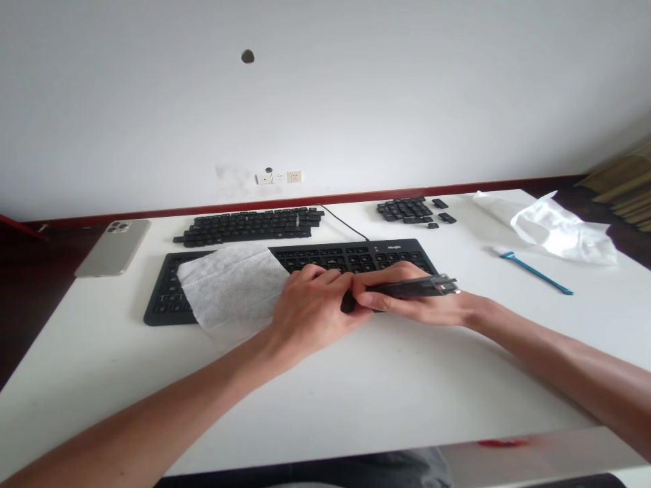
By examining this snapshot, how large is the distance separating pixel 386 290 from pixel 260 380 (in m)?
0.17

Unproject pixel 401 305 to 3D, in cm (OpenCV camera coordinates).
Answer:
(7.4, 8.1, 22.4)

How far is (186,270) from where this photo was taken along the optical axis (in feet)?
0.97

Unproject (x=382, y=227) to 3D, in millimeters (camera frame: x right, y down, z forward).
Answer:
(105, -42, 421)

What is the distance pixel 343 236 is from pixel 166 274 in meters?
0.31

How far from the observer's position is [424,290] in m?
0.19

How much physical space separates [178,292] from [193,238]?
135 millimetres

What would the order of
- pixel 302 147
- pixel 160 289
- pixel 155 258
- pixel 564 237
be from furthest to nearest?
pixel 302 147
pixel 564 237
pixel 155 258
pixel 160 289

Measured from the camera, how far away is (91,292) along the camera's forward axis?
0.27 metres

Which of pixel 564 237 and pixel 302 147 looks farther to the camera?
pixel 302 147

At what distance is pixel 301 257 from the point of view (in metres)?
0.34

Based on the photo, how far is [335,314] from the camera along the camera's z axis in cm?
23.7

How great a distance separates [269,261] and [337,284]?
128mm

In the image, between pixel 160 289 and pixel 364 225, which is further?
pixel 364 225

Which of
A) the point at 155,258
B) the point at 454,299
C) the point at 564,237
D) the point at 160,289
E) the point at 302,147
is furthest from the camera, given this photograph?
the point at 302,147

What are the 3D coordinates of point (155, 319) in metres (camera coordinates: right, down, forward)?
(-0.230, 0.136, 0.251)

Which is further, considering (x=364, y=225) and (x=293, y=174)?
(x=293, y=174)

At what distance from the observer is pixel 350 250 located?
360mm

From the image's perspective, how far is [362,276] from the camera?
263 mm

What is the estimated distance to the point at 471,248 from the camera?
406 millimetres

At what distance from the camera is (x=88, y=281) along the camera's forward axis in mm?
281

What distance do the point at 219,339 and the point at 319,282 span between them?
0.16 metres

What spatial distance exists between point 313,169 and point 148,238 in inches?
40.63
